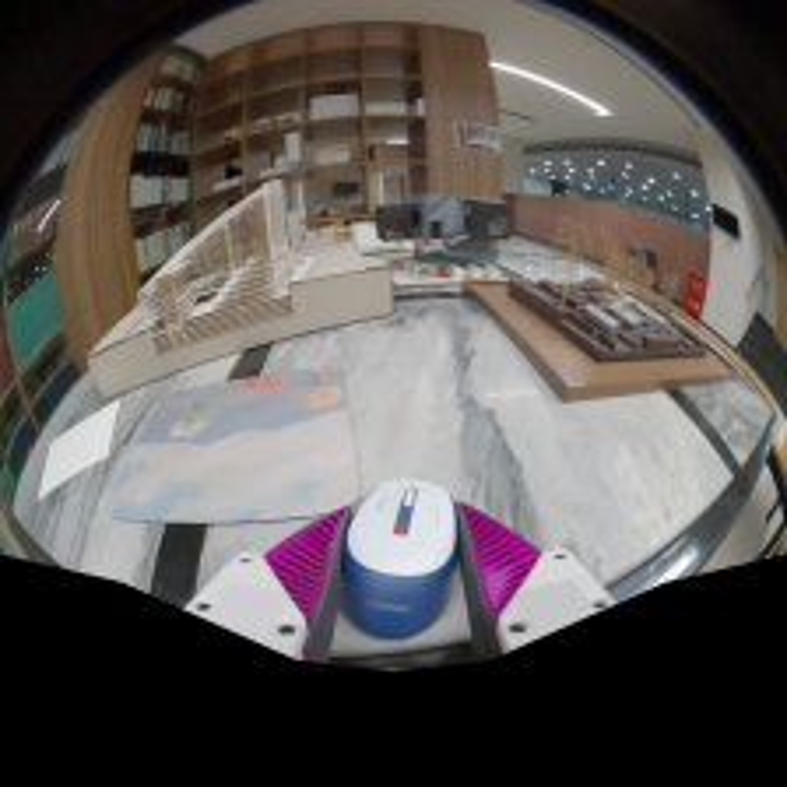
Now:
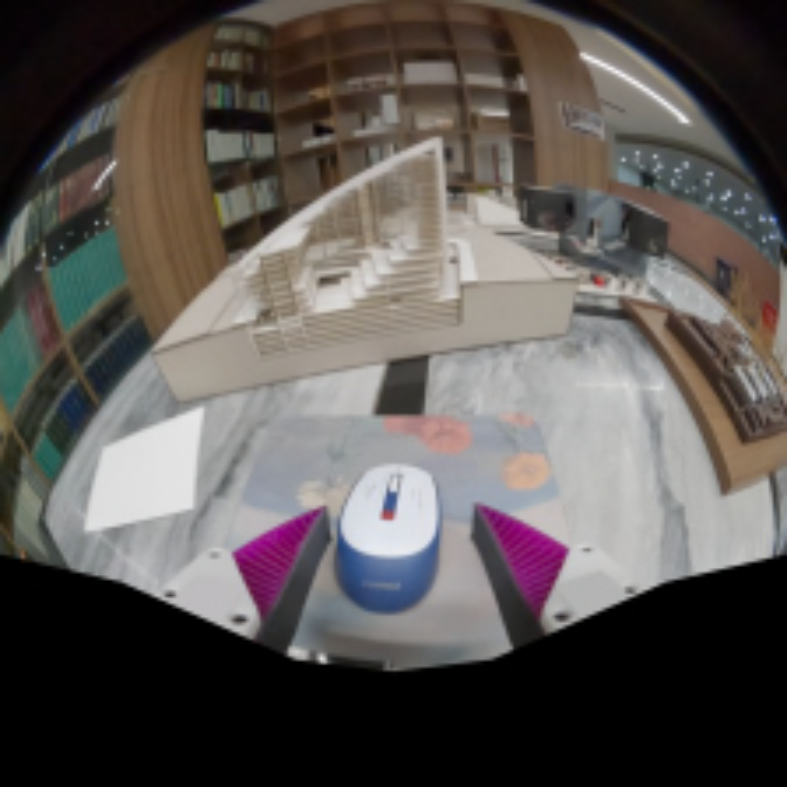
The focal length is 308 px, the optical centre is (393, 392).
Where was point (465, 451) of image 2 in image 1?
[281, 391]
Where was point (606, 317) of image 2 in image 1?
[443, 299]
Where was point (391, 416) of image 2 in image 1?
[237, 379]
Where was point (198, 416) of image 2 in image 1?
[116, 405]
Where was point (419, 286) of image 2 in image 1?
[258, 289]
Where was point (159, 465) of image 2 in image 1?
[89, 439]
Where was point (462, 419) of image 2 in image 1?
[284, 374]
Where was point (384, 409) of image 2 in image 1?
[234, 377]
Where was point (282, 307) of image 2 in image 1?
[169, 315]
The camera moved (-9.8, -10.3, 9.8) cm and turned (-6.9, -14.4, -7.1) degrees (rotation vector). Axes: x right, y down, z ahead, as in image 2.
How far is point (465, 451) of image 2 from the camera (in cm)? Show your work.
In image 1: (281, 391)
Lens distortion: small
With the camera's turn undone = (281, 391) rotated by (6.9, 14.4, 7.1) degrees = (365, 346)
Parallax in y = 346 - 451 = -105 px
Pixels from centre = 346 - 392 = -46 px
Depth = (focal length × move down - pixels from centre × move ahead) / parallax = (308 × (-10.3) - (-46) × 9.8) / (-105) = (-3172.4 - (-450.8)) / (-105) = -2721.6 / (-105) = 25.9 cm
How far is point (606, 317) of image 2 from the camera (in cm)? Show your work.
In image 1: (443, 299)
Lens distortion: too large to triangulate
Depth ≈ 41.7 cm
